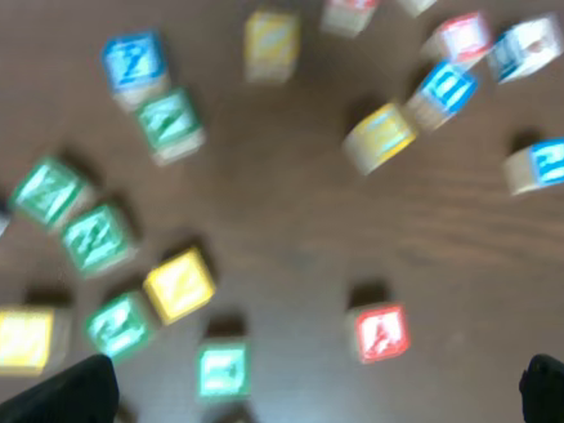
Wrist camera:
> Measuring in pixels up from the bottom edge of the photo, is the small cube at (27,343) at a lesser height than the green block at (48,192)?
yes
> Does dragging the green block at (48,192) rightward take it away from the middle of the image?
no
